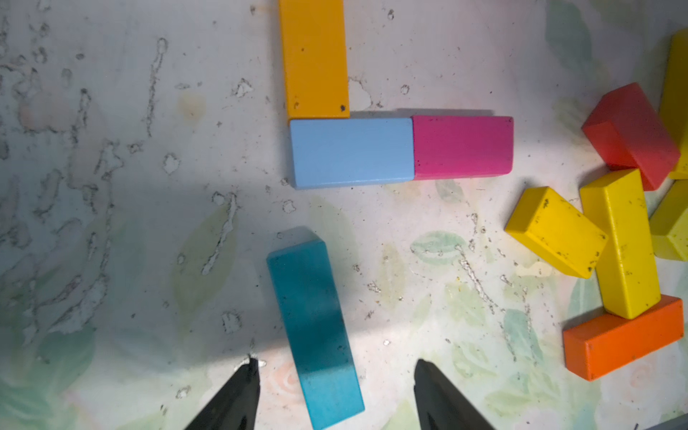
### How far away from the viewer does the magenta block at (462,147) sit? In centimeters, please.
12.3

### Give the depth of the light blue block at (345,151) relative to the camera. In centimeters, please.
11.1

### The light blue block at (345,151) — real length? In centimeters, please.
5.7

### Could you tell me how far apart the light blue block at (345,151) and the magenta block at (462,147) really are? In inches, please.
2.4

